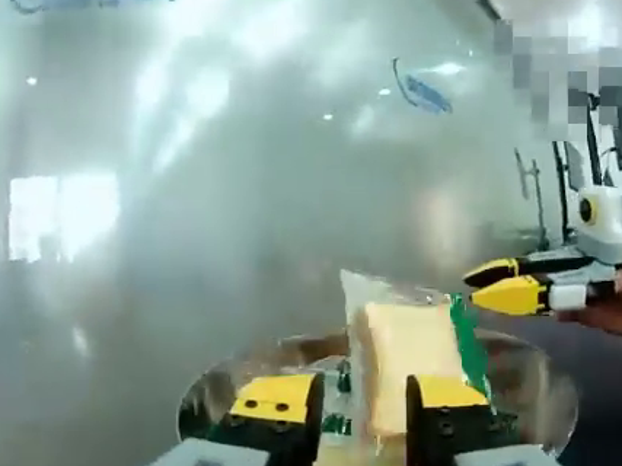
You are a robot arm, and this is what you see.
| the spot at pixel (560, 265) depth (from camera) | 222mm |
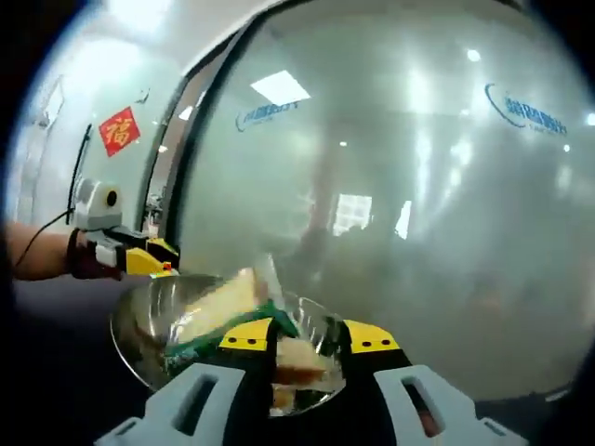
| the spot at pixel (391, 107) depth (from camera) | 286mm |
